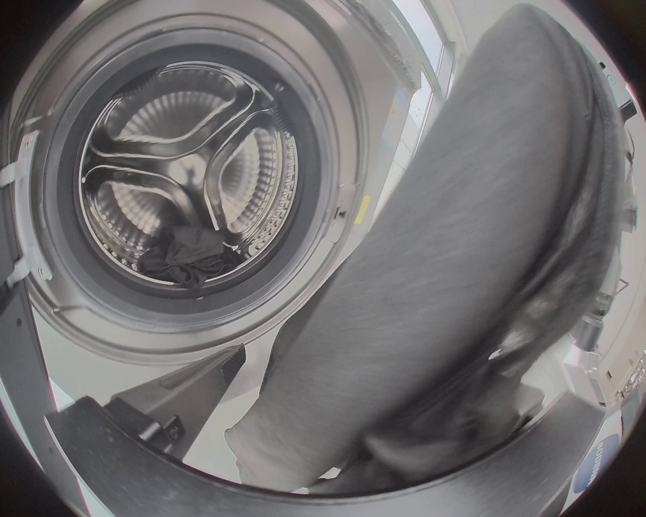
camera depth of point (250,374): 31.7 cm.
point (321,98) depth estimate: 15.6 cm.
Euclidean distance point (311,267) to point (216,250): 16.9 cm.
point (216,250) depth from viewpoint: 27.4 cm.
